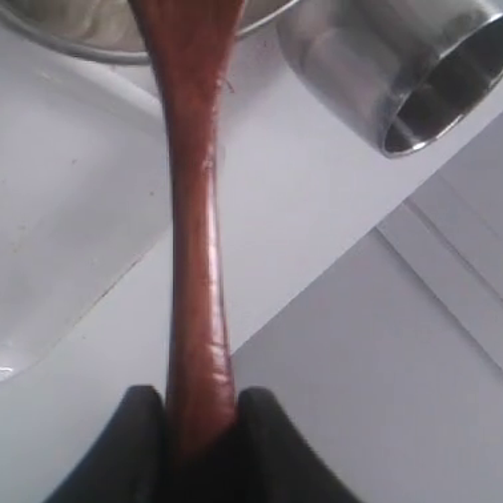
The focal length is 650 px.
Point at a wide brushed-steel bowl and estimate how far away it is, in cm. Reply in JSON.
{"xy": [61, 25], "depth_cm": 14.4}
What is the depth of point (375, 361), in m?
1.05
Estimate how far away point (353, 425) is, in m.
1.06
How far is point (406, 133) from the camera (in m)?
0.28
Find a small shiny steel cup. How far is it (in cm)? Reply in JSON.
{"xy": [402, 69], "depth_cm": 24.0}
